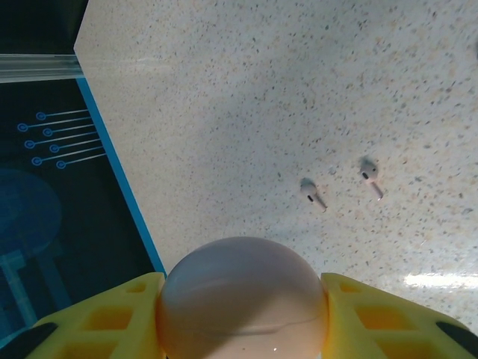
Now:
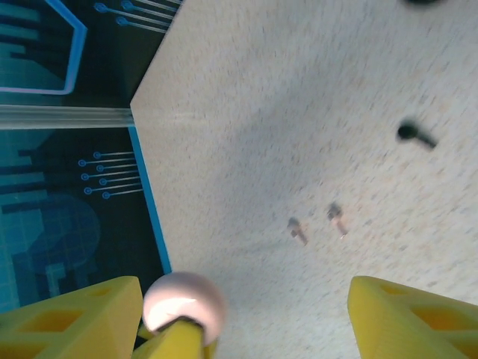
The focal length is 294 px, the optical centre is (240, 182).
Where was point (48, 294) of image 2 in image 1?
[8, 287]
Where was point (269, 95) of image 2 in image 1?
[267, 15]
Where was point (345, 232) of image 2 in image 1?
[382, 193]
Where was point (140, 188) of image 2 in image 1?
[103, 152]
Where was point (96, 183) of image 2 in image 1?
[46, 151]
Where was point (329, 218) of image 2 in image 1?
[359, 177]
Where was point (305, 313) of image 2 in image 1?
hidden
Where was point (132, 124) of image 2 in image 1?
[80, 74]
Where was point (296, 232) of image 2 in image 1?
[311, 195]
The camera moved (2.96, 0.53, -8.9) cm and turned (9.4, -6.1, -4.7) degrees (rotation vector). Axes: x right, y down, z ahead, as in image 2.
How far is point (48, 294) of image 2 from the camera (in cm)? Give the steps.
Match in image 1: (8, 287)
Lens distortion: small
Corrected for the turn = (8, 287) rotated by (-9.4, 6.1, 4.7) degrees = (32, 316)
Disparity in y = 316 - 294 = 22 px
Pixels from centre = 316 - 182 = 134 px
Depth = (focal length × move down - pixels from centre × move ahead) / disparity = (294 × 0.53 - 134 × (-8.9)) / 22 = (155.82 - (-1192.6)) / 22 = 1348.42 / 22 = 61.3 cm
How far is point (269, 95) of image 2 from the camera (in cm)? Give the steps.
Match in image 1: (267, 15)
Lens distortion: small
Corrected for the turn = (267, 15) rotated by (-9.4, 6.1, 4.7) degrees = (307, 75)
Disparity in x = 307 - 269 = 38 px
Pixels from centre = 307 - 240 = 67 px
Depth = (focal length × move right - pixels from centre × move ahead) / disparity = (294 × 2.96 - 67 × (-8.9)) / 38 = (870.24 - (-596.3)) / 38 = 1466.54 / 38 = 38.6 cm
